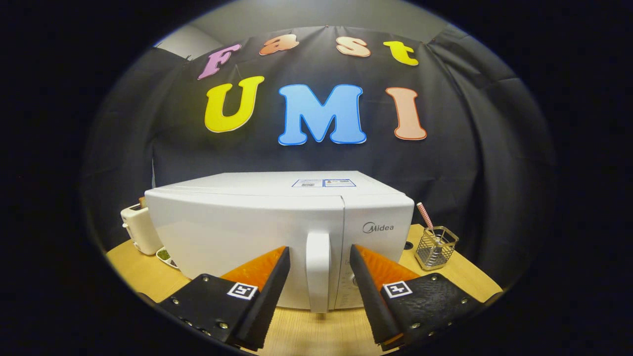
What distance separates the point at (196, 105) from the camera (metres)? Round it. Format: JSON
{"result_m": 0.55}
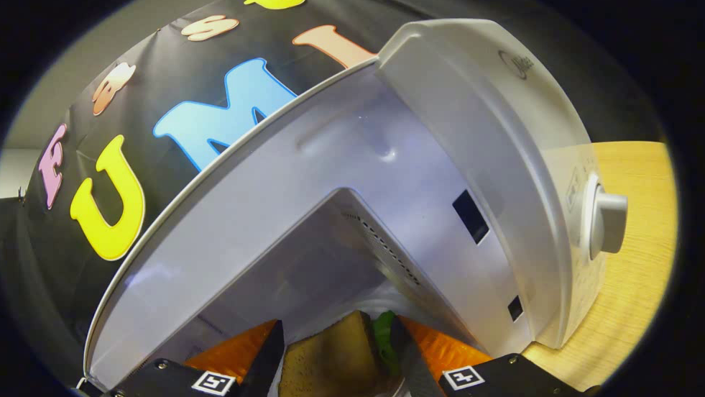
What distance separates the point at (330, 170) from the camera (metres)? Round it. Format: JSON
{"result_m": 0.07}
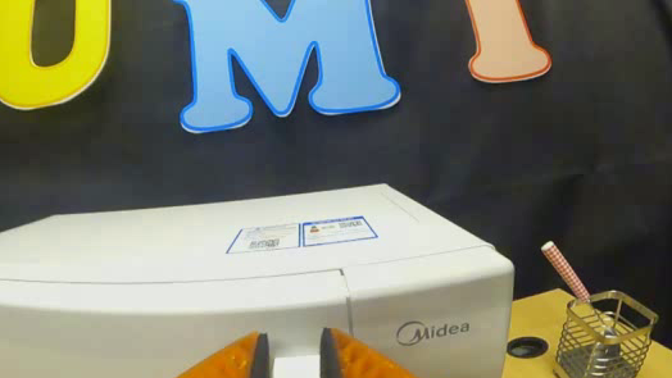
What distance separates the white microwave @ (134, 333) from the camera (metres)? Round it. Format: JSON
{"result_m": 0.15}
